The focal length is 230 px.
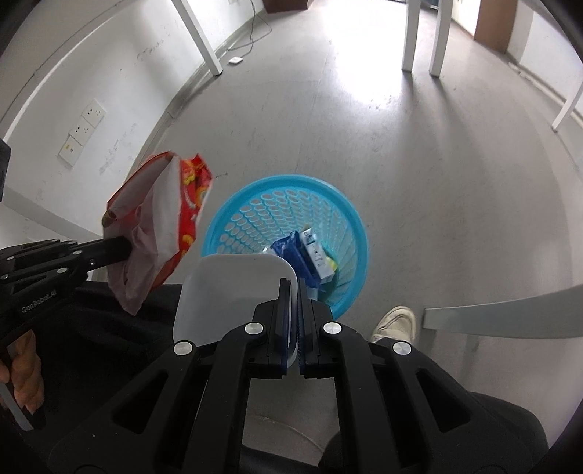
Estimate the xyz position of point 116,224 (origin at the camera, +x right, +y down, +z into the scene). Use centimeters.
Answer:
(-12.0, -0.8, 12.0)

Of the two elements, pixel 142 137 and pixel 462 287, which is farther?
pixel 142 137

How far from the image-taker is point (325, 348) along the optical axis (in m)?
0.07

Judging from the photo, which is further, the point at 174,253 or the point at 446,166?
the point at 446,166

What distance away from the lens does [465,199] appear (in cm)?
51.1

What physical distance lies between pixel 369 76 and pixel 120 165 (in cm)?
109.6

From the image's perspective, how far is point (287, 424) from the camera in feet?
1.39

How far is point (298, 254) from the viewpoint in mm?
434

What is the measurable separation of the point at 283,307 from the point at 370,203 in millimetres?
534

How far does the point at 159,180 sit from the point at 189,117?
0.99 metres

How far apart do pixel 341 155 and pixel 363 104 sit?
0.866 feet

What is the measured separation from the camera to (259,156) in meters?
0.69

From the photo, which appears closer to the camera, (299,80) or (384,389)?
(384,389)

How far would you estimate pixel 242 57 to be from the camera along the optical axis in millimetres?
972

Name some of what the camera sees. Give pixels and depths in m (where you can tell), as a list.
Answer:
- round blue plastic mesh basket (254, 218)
- grey floor (420, 174): 0.564 m

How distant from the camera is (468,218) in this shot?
494mm

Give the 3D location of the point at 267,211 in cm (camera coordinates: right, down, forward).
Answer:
(-4.6, -4.9, 43.5)

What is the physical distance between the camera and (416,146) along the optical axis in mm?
594
